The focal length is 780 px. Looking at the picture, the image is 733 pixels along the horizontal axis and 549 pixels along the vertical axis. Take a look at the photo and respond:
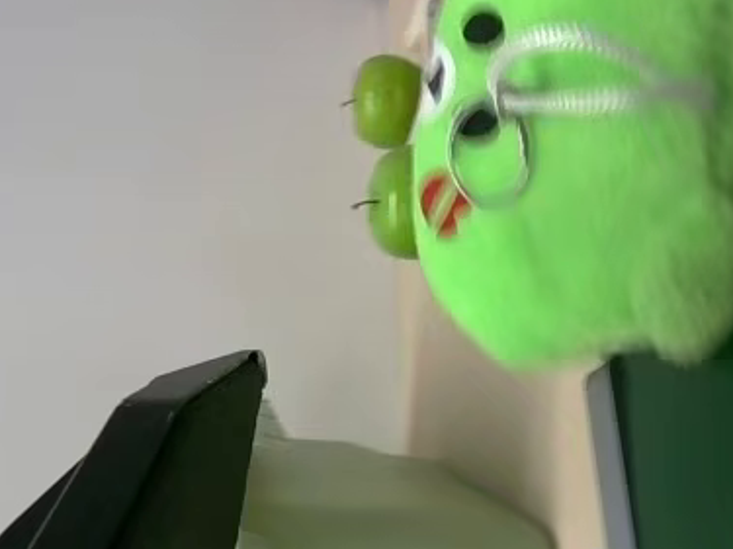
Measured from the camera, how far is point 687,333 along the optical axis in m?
0.108

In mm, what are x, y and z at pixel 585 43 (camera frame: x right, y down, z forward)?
(32, -34, 112)

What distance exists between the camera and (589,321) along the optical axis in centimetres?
11.8

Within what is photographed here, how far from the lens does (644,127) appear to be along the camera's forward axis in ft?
0.351

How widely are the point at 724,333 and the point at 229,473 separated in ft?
0.237

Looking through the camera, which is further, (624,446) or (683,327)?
(624,446)

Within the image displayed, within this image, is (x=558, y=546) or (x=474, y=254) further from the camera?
(x=558, y=546)

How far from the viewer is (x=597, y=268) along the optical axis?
11.5 cm

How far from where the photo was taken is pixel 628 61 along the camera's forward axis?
0.108 m

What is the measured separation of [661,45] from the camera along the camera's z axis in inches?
4.15

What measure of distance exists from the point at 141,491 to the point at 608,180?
0.078 metres

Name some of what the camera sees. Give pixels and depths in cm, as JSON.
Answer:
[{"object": "toy", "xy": [628, 116], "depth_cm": 10.8}]

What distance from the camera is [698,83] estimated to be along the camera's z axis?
0.103m

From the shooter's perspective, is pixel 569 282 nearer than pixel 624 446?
Yes

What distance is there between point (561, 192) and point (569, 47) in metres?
0.021

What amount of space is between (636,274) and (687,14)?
0.037m

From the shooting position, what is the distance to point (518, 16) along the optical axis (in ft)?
0.393

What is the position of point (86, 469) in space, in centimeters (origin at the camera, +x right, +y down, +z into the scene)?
(-2.5, 1.7, 7.0)
